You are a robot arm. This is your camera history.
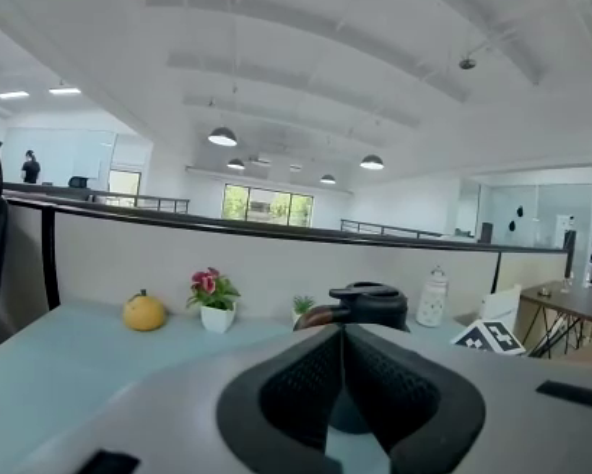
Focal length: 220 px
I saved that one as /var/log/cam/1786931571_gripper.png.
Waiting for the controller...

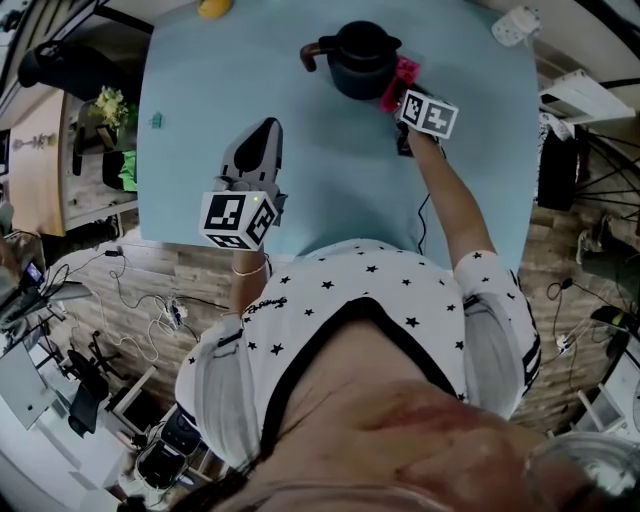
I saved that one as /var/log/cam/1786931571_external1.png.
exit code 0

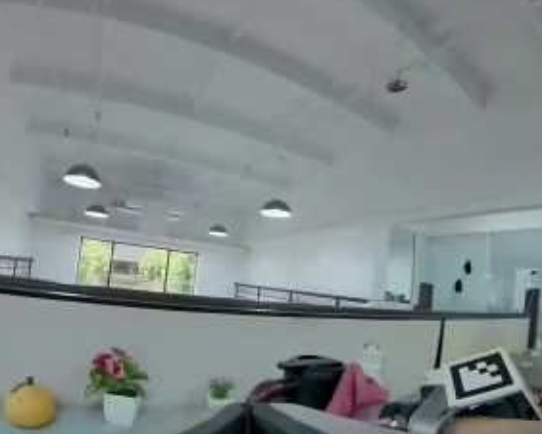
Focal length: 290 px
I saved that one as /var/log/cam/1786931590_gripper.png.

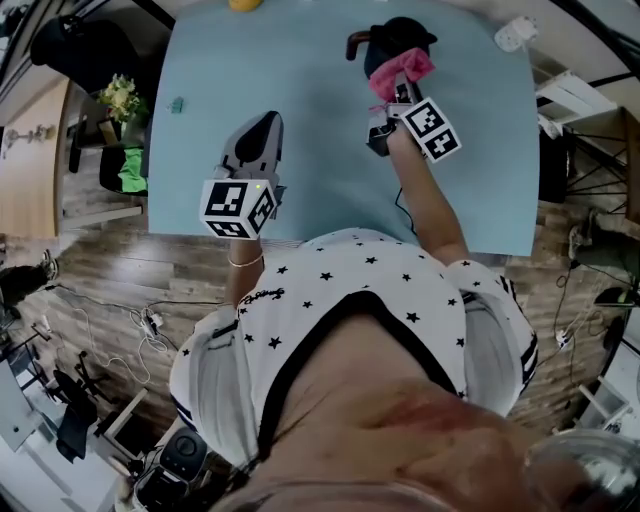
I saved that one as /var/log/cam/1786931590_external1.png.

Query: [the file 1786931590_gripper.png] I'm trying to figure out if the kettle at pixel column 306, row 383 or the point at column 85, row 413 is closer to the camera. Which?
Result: kettle at pixel column 306, row 383
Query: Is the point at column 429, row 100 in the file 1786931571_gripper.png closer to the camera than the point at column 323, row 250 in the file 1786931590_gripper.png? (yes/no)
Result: Yes
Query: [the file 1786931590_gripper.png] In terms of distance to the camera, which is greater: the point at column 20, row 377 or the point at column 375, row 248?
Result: point at column 375, row 248
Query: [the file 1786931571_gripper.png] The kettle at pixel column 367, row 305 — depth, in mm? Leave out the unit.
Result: 265
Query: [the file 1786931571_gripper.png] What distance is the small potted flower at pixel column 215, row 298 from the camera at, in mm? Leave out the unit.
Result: 505
